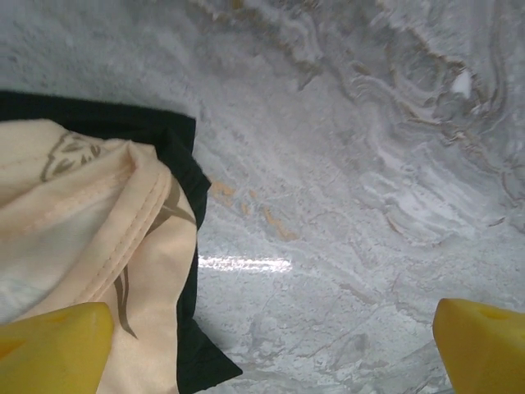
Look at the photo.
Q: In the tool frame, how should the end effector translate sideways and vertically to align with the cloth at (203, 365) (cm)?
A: 3.6 cm left, 8.6 cm down
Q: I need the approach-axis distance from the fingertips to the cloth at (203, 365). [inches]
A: 1.9 in
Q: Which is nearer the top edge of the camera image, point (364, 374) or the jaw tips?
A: the jaw tips
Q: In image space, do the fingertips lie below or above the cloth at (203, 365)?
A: above
